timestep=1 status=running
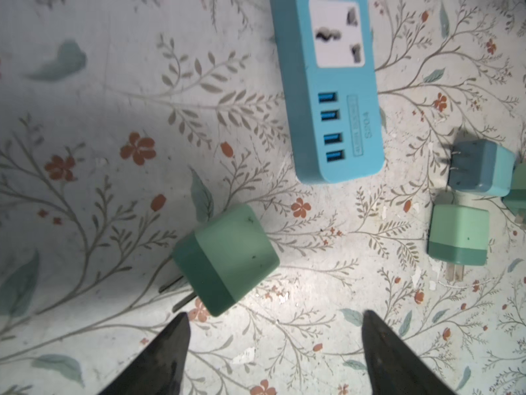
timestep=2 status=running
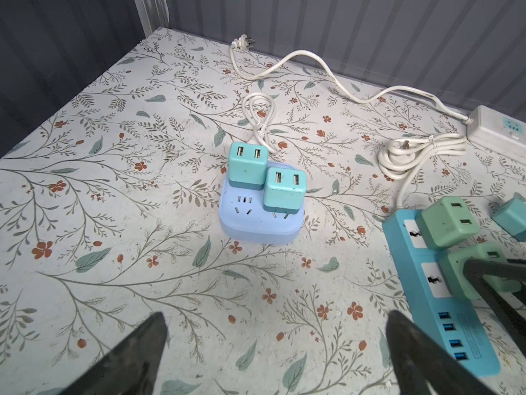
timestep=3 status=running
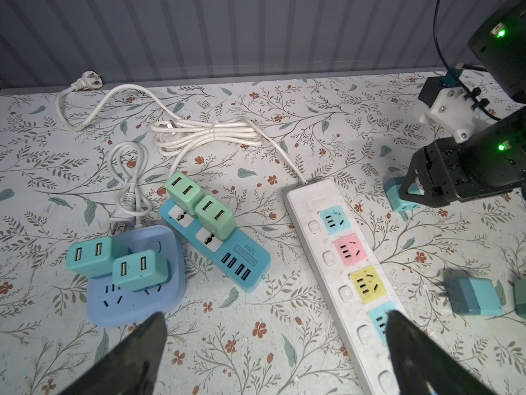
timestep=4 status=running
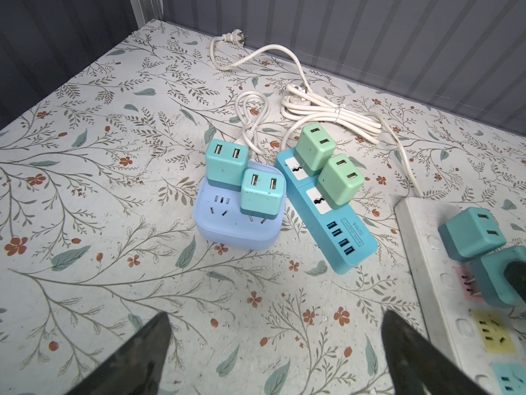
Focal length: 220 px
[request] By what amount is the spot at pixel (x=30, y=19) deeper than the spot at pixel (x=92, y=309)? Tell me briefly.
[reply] Around 121 mm deeper.
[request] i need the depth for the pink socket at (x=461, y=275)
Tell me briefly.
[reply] The depth is 234 mm.
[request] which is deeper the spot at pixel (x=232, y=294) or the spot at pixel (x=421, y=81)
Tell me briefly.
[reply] It would be the spot at pixel (x=421, y=81).
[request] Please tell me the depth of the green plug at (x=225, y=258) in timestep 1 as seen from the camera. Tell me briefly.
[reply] 117 mm or so.
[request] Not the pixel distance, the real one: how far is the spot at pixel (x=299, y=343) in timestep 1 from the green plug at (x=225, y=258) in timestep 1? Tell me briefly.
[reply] Around 94 mm, point to point.
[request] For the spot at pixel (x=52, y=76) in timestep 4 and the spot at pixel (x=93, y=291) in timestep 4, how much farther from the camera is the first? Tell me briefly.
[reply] Something like 159 mm.
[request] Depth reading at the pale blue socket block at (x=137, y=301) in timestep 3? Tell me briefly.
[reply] Somewhere near 252 mm.
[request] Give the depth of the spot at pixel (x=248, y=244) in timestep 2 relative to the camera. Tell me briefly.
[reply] The depth is 262 mm.
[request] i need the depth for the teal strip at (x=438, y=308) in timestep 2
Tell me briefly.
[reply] The camera is 211 mm from the teal strip at (x=438, y=308) in timestep 2.
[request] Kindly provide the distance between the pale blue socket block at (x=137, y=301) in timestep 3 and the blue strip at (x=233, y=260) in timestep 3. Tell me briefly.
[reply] Looks like 109 mm.
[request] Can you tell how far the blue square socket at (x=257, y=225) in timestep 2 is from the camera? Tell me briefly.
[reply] It's 241 mm away.
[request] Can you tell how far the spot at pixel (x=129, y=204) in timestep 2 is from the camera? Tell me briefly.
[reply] Maybe 275 mm.
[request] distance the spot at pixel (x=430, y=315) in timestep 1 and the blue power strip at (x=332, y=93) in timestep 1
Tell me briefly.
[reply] I get 211 mm.
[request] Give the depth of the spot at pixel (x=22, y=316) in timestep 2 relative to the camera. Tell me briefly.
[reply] The spot at pixel (x=22, y=316) in timestep 2 sits about 211 mm away.
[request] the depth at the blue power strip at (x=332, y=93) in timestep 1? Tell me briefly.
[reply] Depth: 127 mm.
